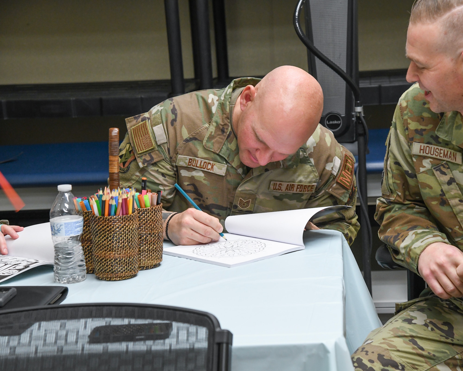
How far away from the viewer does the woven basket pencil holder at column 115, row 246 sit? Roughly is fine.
145 cm

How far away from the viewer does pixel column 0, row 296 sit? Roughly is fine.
134 cm

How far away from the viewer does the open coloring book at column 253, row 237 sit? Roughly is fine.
174 cm

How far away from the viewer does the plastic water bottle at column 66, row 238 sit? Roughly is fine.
146 cm

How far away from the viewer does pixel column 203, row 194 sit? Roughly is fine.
211 cm

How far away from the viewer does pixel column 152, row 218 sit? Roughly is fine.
152 cm

